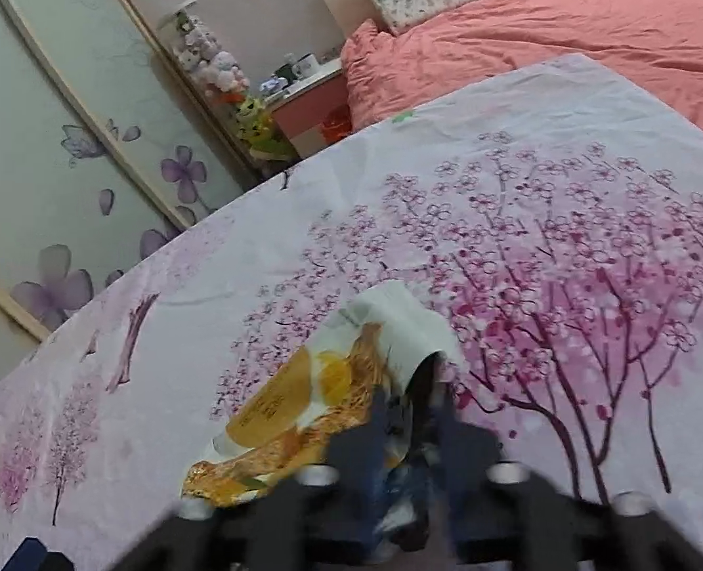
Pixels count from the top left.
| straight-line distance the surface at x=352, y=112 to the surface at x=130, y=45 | 130 centimetres |
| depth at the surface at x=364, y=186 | 26 centimetres |
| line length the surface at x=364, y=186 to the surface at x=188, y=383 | 16 centimetres |
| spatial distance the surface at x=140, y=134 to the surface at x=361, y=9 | 115 centimetres |
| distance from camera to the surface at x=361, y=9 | 162 centimetres |
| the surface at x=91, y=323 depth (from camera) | 39 centimetres |
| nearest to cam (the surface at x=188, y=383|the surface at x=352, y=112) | the surface at x=188, y=383 |
